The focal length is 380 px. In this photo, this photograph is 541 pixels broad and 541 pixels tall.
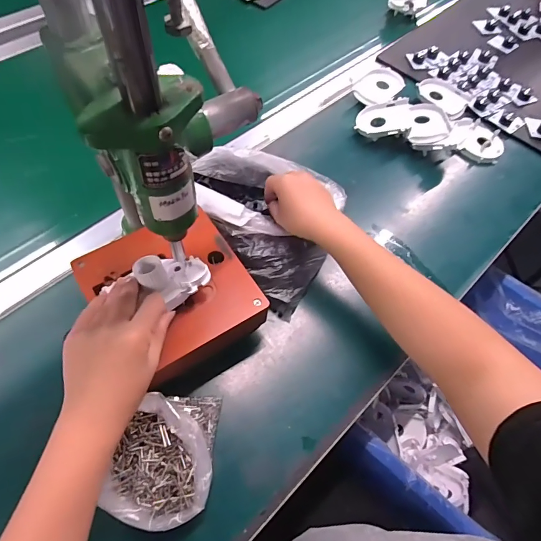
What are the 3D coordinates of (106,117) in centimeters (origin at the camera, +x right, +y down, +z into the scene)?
(-9.0, -8.4, 20.6)

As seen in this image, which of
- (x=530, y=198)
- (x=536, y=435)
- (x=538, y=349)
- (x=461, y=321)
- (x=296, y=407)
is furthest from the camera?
(x=538, y=349)

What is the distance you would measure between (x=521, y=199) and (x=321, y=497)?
514 mm

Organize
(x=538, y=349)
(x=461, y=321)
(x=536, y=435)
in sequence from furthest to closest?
(x=538, y=349) > (x=461, y=321) > (x=536, y=435)

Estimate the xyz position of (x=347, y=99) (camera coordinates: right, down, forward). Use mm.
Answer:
(127, -283, 639)

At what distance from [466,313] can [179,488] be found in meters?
0.308

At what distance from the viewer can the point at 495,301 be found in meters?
0.690

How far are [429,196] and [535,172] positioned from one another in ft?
0.603

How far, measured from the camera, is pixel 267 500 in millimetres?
343

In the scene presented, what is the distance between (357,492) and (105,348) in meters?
0.401

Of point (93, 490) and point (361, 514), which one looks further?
point (361, 514)

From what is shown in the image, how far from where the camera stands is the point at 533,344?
26.29 inches

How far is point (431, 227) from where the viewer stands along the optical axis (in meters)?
0.531

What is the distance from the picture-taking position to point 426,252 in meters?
0.514

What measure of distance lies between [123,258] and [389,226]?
0.349 m

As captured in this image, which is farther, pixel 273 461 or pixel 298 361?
pixel 298 361

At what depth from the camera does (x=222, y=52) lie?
2.396 feet

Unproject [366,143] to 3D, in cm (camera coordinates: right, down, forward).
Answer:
(14.8, -19.7, 59.7)

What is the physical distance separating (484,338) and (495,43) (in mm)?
676

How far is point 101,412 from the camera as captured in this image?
0.273 meters

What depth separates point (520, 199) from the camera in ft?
1.882

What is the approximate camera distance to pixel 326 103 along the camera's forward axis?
0.637 m

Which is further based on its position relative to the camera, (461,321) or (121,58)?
(461,321)
